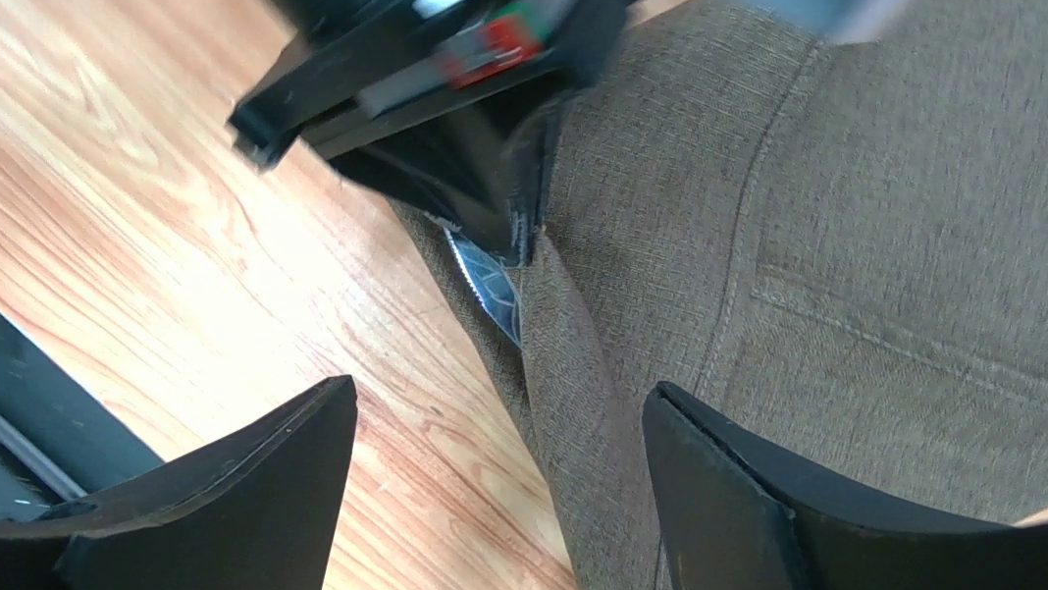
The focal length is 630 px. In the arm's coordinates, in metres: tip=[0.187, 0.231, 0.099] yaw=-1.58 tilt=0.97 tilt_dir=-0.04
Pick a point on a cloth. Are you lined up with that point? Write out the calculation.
Cloth: at (835, 247)
Going straight down, the gripper lands at: (490, 389)
Offset right in the picture ≈ 0.130 m
Offset up in the picture ≈ 0.051 m
Picture right, in the arm's axes = (cos(yaw), sin(yaw)) = (cos(-1.58), sin(-1.58)) = (-0.009, -1.000)
Picture up, in the arm's axes = (-sin(yaw), cos(yaw)) = (1.000, -0.009)
Move = offset right × picture right + offset up × picture up = 0.130 × (-0.009, -1.000) + 0.051 × (1.000, -0.009) = (0.050, -0.130) m
Goal = tip + move = (0.187, 0.231) + (0.050, -0.130) = (0.237, 0.101) m
Length of the move = √(0.050² + (-0.130)²) = 0.139 m
Lined up (within 0.02 m)? 0.139 ≥ 0.02, so no
